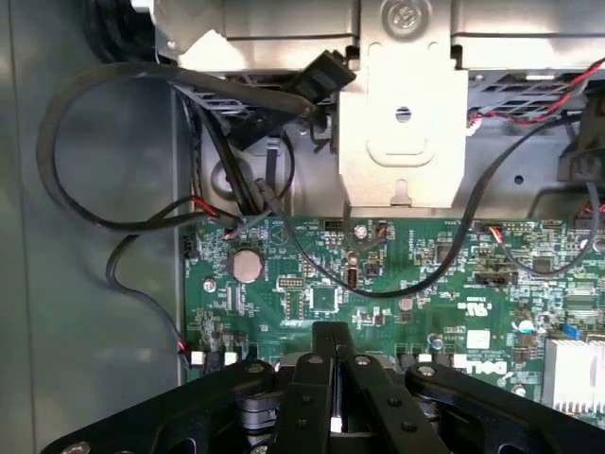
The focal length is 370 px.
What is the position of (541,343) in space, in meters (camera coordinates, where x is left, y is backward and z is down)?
(-0.150, -0.231, 0.071)

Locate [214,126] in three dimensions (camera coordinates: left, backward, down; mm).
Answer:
(55, -231, -65)

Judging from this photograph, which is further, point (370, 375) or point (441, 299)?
point (441, 299)

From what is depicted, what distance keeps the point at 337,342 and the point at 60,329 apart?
0.320 ft

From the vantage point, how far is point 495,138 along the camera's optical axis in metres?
0.235

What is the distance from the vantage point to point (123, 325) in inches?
6.70

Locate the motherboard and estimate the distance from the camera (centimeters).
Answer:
(322, 284), 23.6 centimeters

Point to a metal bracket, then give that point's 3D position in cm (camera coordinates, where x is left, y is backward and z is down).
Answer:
(403,124), at (-3.9, -14.4, -4.2)

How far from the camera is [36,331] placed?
120mm

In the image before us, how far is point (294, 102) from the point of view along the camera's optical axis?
0.146m

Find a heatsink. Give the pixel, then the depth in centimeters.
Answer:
(576, 368), 22.1 centimeters

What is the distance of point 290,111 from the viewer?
0.488 feet

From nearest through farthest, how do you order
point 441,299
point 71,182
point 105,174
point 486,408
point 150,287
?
point 486,408 < point 71,182 < point 105,174 < point 150,287 < point 441,299

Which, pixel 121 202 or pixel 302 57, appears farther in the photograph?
pixel 121 202

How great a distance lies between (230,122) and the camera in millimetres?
234

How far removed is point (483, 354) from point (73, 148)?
0.247 metres

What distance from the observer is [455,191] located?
0.477 feet

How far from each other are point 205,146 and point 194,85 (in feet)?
0.382

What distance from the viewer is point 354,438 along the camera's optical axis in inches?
3.10
